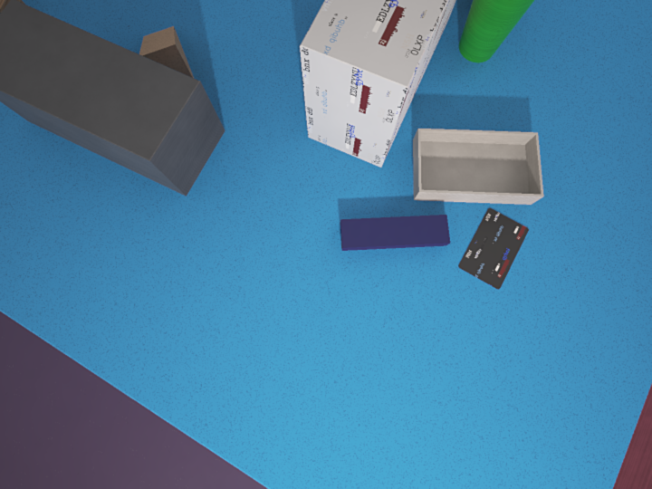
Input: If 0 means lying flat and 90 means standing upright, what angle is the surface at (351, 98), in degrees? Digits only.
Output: 90
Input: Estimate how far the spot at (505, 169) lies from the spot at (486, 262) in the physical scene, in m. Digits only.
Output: 0.121
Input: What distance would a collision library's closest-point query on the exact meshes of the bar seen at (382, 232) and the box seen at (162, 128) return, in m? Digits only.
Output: 0.185
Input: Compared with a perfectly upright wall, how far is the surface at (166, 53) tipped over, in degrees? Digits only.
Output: 1
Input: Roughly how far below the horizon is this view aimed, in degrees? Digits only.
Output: 77
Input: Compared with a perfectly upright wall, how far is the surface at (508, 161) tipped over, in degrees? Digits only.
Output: 90
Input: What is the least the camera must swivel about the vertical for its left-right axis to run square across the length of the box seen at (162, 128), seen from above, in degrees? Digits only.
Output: 64
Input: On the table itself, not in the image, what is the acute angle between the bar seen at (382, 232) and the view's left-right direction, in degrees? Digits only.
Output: 3
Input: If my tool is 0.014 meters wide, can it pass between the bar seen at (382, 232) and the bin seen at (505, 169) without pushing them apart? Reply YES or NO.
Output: YES
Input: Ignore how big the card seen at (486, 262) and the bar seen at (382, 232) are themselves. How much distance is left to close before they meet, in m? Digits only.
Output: 0.022
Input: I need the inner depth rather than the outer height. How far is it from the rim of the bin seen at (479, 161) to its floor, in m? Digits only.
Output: 0.026
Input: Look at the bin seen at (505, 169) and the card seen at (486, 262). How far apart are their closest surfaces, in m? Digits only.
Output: 0.007
